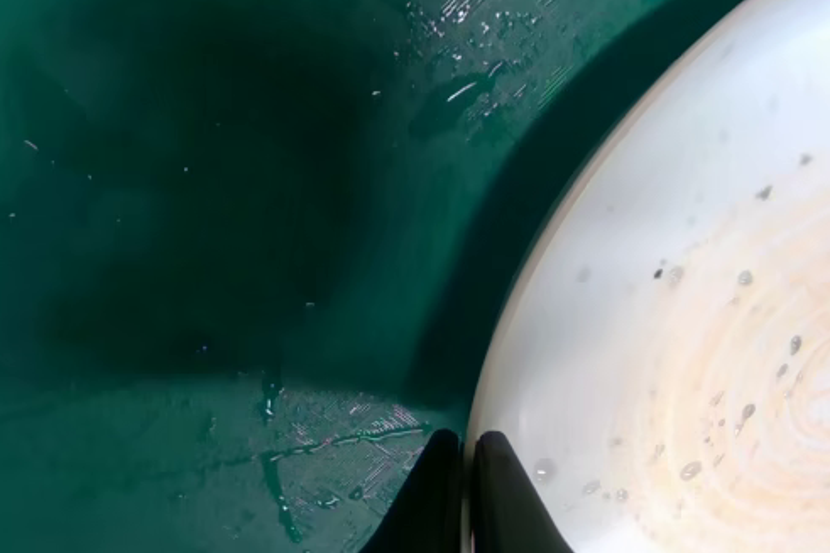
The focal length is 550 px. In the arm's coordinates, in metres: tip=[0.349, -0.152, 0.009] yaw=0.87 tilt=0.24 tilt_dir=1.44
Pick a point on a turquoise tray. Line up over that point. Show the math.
Turquoise tray: at (178, 212)
Where the gripper would land: (449, 414)
Gap right in the image ≈ -0.043 m
Gap up in the image ≈ 0.043 m
Image right, in the arm's axes = (cos(yaw), sin(yaw)) = (cos(0.87), sin(0.87)) = (0.645, 0.764)
Image up, in the arm's axes = (-sin(yaw), cos(yaw)) = (-0.764, 0.645)
Move = gap right · image right + gap up · image up = -0.043 · (0.645, 0.764) + 0.043 · (-0.764, 0.645) = (-0.061, -0.005) m
Target = tip + move = (0.349, -0.152) + (-0.061, -0.005) = (0.288, -0.157) m
Length of the move = √((-0.061)² + (-0.005)²) = 0.061 m
Lined up to begin with (within 0.02 m)? 0.061 ≥ 0.02, so no
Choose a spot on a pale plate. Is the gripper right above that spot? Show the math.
Pale plate: at (736, 296)
Where the gripper would land: (449, 414)
Gap right in the image ≈ 0.057 m
Gap up in the image ≈ 0.022 m
Image right, in the arm's axes = (cos(yaw), sin(yaw)) = (cos(0.87), sin(0.87)) = (0.645, 0.764)
Image up, in the arm's axes = (-sin(yaw), cos(yaw)) = (-0.764, 0.645)
Move = gap right · image right + gap up · image up = 0.057 · (0.645, 0.764) + 0.022 · (-0.764, 0.645) = (0.020, 0.058) m
Target = tip + move = (0.349, -0.152) + (0.020, 0.058) = (0.369, -0.094) m
Length of the move = √(0.020² + 0.058²) = 0.061 m
Lined up (within 0.02 m)? 0.061 ≥ 0.02, so no
